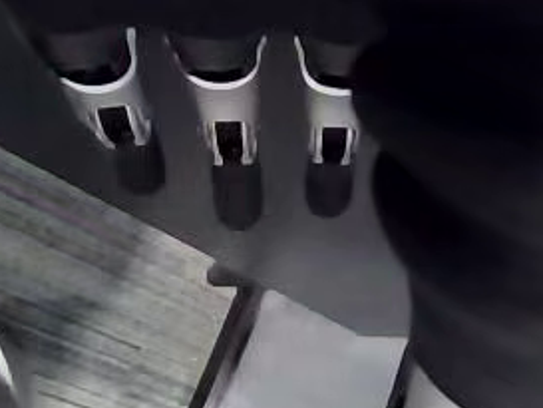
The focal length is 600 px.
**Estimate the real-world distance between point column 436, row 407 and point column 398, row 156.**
46 mm

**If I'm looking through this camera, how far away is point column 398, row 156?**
71 mm

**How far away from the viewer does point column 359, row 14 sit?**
66 mm

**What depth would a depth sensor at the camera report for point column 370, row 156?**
272 mm

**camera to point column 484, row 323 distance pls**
76 mm

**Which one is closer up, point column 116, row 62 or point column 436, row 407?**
Point column 436, row 407

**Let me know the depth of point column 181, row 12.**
82 mm

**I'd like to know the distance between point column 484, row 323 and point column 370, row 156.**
200 mm

